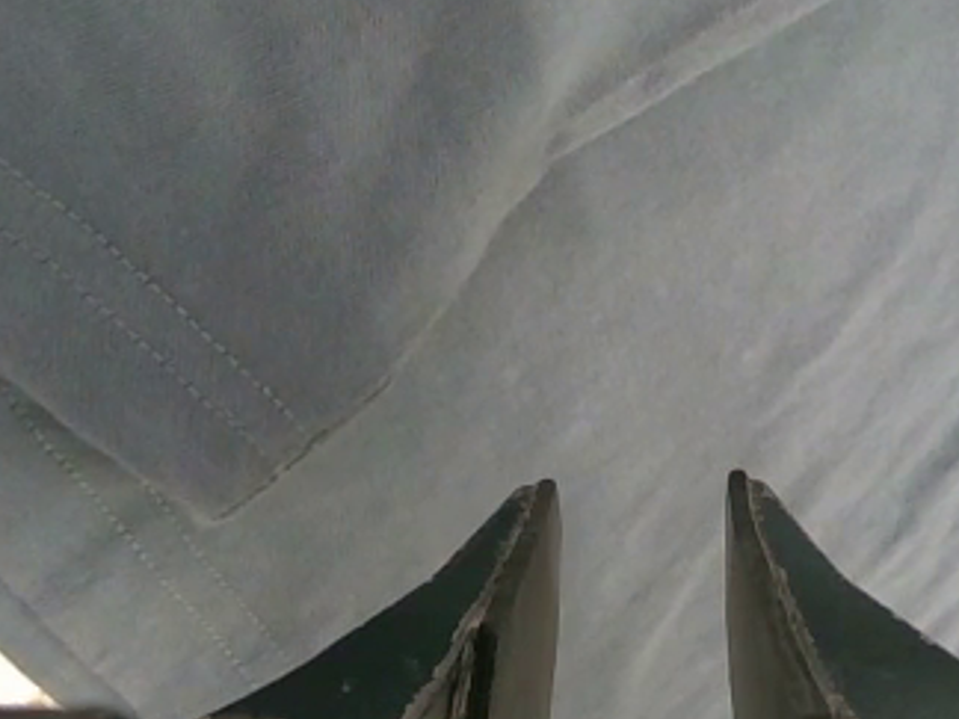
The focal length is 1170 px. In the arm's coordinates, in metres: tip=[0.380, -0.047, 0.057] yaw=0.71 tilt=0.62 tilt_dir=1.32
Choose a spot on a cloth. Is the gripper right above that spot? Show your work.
Cloth: at (291, 102)
Going straight down, the gripper lands at: (482, 341)
Offset right in the image ≈ -0.025 m
Offset up in the image ≈ 0.045 m
Image right, in the arm's axes = (cos(yaw), sin(yaw)) = (cos(0.71), sin(0.71)) = (0.758, 0.652)
Image up, in the arm's axes = (-sin(yaw), cos(yaw)) = (-0.652, 0.758)
Move = offset right × image right + offset up × image up = -0.025 × (0.758, 0.652) + 0.045 × (-0.652, 0.758) = (-0.048, 0.018) m
Target = tip + move = (0.380, -0.047) + (-0.048, 0.018) = (0.332, -0.029) m
Length of the move = √((-0.048)² + 0.018²) = 0.051 m
Lined up (within 0.02 m)? 0.051 ≥ 0.02, so no
